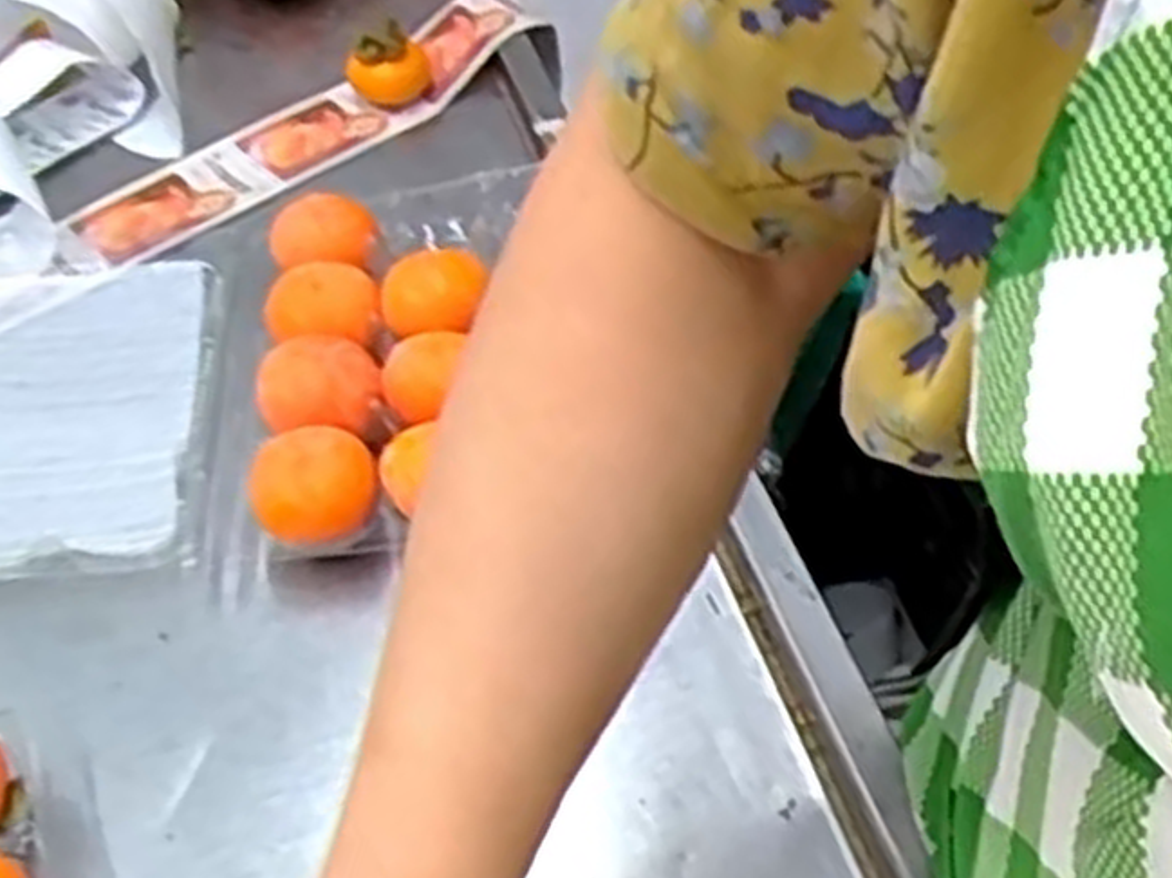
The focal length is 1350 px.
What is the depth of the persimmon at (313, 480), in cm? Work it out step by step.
Edges: (247, 488), (379, 488)
Actual span ≈ 5.5 cm
Span in the image = 379 − 247 = 132 px
Distance from the camera = focal length × actual span / span in the image = 1350 × 5.5 / 132 = 56.2 cm
